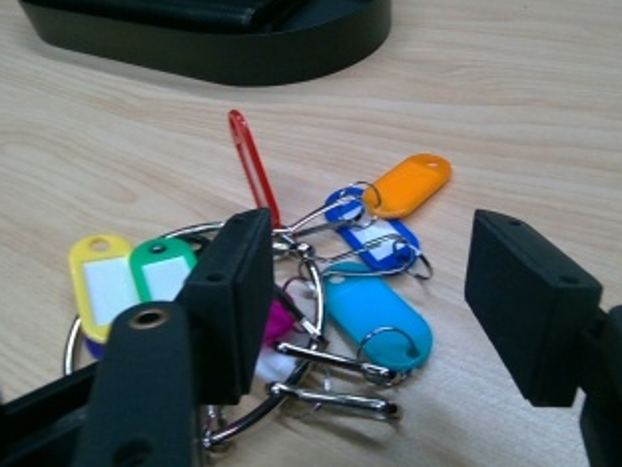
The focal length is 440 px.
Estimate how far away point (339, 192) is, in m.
0.18
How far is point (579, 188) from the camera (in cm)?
17.8
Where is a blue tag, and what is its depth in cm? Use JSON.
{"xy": [379, 322], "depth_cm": 13.5}
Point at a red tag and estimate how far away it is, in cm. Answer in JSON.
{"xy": [242, 134], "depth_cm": 15.8}
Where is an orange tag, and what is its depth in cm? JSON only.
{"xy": [405, 186], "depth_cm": 17.7}
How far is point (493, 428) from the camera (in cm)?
12.0
